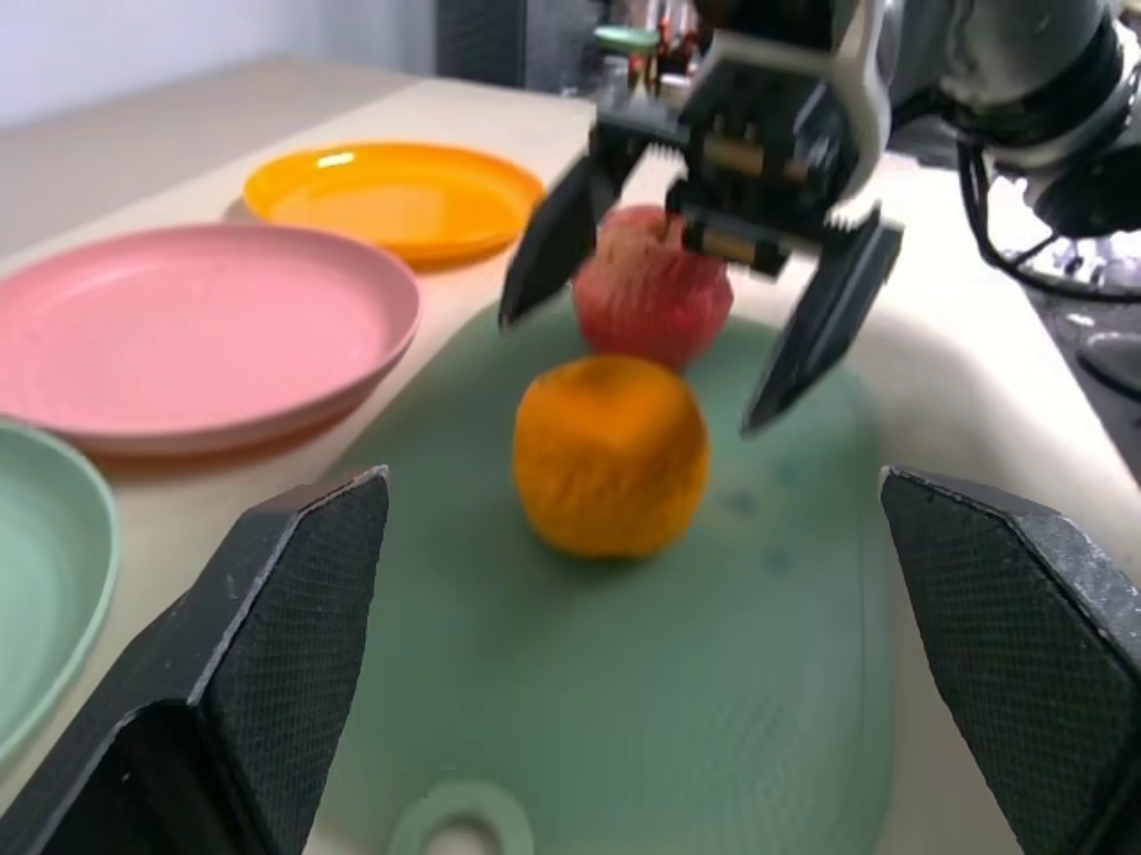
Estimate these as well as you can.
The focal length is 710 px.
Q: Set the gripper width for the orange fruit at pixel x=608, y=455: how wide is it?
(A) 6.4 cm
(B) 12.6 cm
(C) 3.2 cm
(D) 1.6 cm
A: (A)
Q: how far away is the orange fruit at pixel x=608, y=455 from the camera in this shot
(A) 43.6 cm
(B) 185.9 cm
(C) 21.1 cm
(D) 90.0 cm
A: (C)
